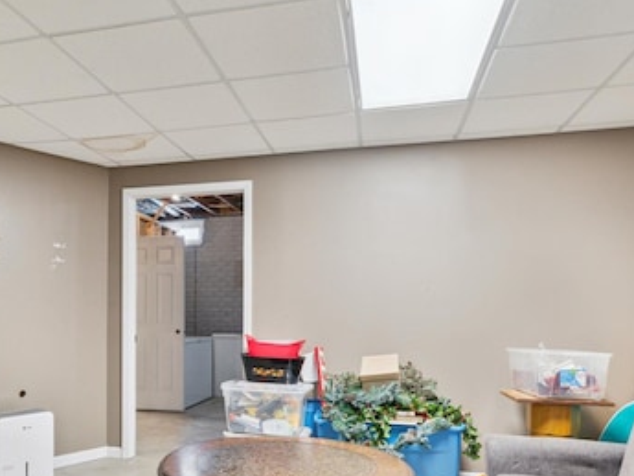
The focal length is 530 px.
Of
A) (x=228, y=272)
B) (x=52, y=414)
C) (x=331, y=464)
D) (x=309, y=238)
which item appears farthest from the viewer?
(x=228, y=272)

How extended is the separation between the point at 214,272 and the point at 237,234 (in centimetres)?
69

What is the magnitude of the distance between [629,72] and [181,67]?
2.28 m

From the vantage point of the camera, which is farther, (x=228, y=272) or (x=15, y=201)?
(x=228, y=272)

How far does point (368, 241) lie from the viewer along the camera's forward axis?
13.8 ft

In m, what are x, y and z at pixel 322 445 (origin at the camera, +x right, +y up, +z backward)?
(0.02, -1.13, -2.82)

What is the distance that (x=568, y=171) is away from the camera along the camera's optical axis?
4084 mm

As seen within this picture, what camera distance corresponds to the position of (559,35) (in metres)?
2.64

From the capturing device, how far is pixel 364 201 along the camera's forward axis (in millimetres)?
4229

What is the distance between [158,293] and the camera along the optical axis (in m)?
6.31

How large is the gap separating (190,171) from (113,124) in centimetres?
107

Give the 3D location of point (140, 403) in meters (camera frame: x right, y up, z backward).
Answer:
(-2.18, -2.04, -6.13)

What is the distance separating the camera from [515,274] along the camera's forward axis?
4046mm

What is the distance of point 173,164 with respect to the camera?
14.6 feet

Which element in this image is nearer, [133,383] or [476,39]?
[476,39]

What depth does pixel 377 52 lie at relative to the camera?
283 centimetres

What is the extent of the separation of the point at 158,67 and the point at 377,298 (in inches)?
91.9

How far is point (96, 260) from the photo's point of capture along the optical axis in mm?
4304

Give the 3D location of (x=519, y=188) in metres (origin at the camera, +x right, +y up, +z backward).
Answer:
(1.39, 0.33, -4.12)

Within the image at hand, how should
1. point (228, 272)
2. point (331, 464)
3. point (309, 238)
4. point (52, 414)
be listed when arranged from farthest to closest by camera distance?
point (228, 272) > point (309, 238) > point (52, 414) > point (331, 464)

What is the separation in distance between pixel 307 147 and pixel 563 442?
2.55m

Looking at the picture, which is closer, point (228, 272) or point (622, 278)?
point (622, 278)

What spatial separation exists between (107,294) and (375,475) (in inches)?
117
